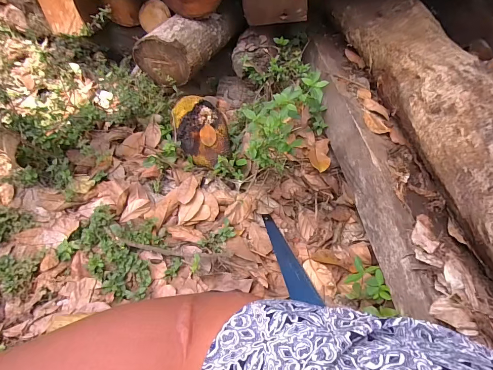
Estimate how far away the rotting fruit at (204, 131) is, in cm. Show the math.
Opposite edges: (200, 96), (201, 166)
Real size ≈ 24.1 cm
Size in the image = √((201 − 200)² + (166 − 96)²) = 70 px
Focal length ≈ 310 px
Distance = focal length × real size / size in the image = 310 × 24.1 / 70 = 106.7 cm
